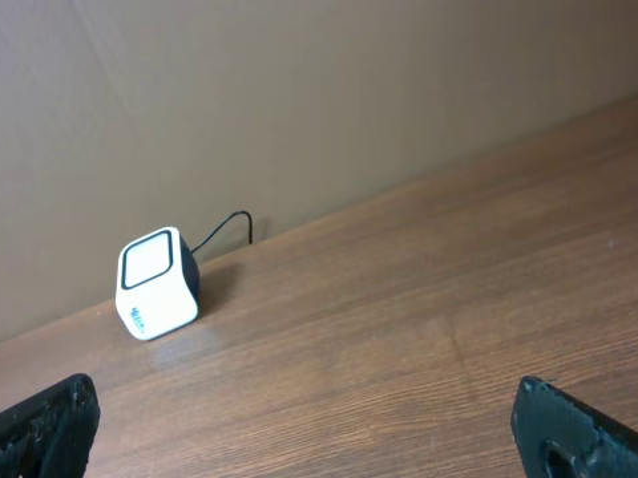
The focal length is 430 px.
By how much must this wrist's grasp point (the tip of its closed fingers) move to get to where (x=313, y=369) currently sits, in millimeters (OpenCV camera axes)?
(-2, 78, 275)

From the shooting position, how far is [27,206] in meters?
0.62

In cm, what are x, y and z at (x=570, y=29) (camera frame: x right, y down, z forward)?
(32.0, -26.6, 55.2)

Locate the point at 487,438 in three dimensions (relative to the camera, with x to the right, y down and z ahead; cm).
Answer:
(10.1, 12.0, 26.1)

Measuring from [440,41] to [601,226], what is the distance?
30.9cm

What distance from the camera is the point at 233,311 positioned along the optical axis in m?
0.50

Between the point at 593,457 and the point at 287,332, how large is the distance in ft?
1.21

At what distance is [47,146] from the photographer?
587mm

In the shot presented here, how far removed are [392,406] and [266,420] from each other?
0.10 m

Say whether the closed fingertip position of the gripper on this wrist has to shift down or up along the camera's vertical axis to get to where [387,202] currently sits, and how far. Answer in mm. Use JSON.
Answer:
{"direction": "up", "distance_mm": 85}

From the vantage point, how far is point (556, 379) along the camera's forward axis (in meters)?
0.28

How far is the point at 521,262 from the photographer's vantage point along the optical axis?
15.20 inches

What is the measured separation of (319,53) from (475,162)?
25.4 cm

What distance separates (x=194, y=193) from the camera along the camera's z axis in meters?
0.63

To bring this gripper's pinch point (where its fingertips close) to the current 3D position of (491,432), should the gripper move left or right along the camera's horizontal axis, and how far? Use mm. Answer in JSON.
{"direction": "right", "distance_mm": 107}

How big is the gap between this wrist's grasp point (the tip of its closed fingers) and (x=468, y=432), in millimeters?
217

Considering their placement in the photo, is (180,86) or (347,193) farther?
(347,193)

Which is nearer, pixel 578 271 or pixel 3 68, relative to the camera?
pixel 578 271

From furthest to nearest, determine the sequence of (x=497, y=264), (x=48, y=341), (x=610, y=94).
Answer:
(x=48, y=341) > (x=610, y=94) > (x=497, y=264)

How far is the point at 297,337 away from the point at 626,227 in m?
0.30

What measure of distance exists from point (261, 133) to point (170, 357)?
31.5cm

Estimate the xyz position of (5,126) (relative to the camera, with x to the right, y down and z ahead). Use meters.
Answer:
(-0.430, -0.154, 0.572)

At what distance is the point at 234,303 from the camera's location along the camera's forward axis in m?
0.52

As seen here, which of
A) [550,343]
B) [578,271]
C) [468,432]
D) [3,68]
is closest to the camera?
[468,432]

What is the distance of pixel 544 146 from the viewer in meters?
0.56

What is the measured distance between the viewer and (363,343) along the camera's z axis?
1.226ft

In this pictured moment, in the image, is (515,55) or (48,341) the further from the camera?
(48,341)
